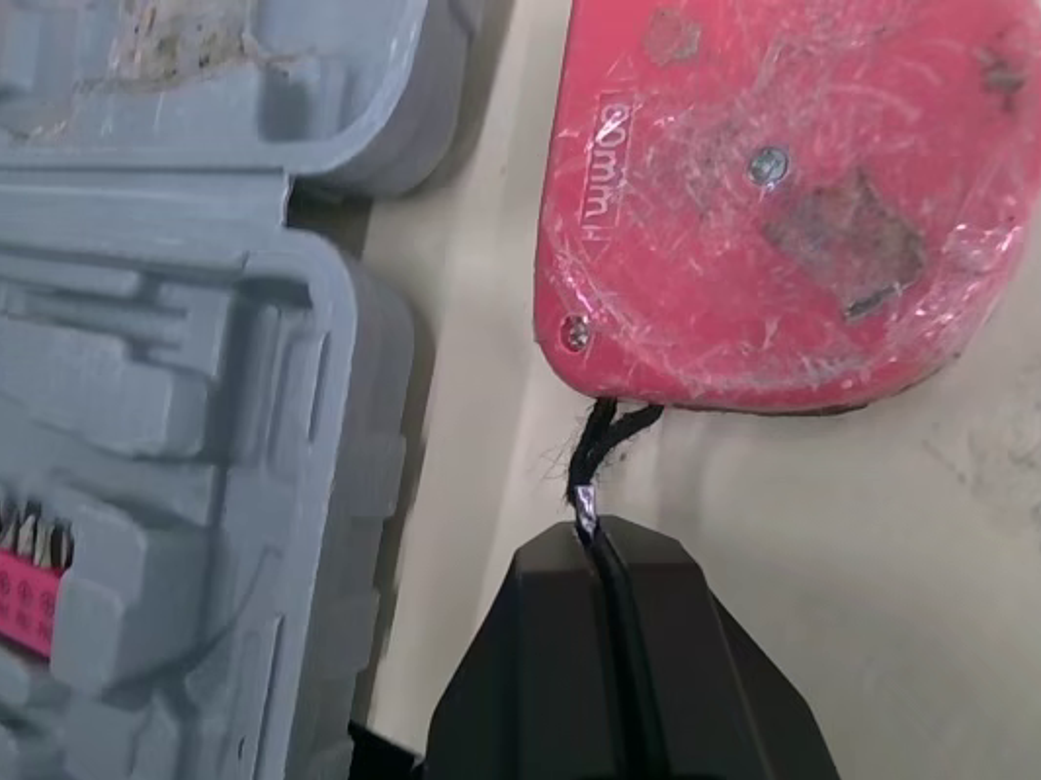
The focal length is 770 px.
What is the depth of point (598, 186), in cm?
9.6
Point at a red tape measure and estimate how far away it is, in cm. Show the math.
Location: (801, 194)
Endpoints: (541, 206), (1034, 206)
Apparent size = 1034 - 541 = 493 px
True size: about 5.4 cm
Distance = focal length * true size / apparent size = 770 * 5.4 / 493 = 8.4 cm
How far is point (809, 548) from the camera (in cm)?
9.8
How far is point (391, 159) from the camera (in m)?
0.114
